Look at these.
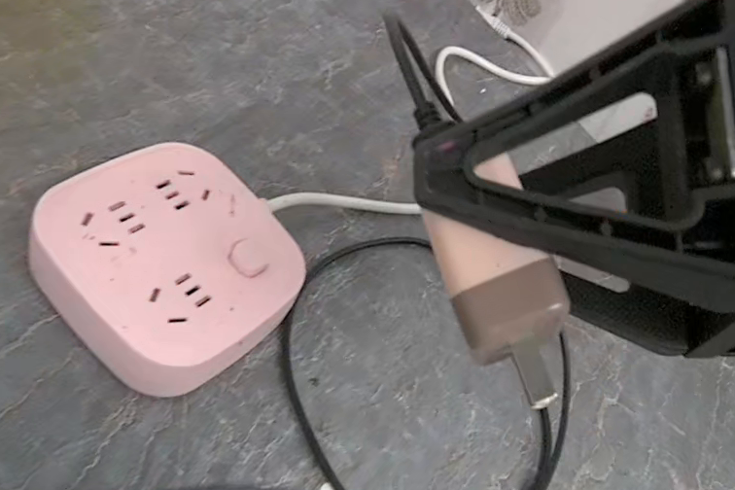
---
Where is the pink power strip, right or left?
left

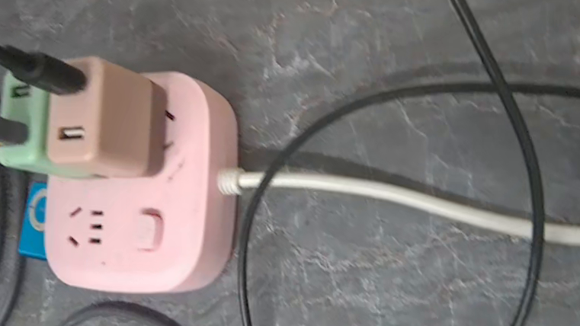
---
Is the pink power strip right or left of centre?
left

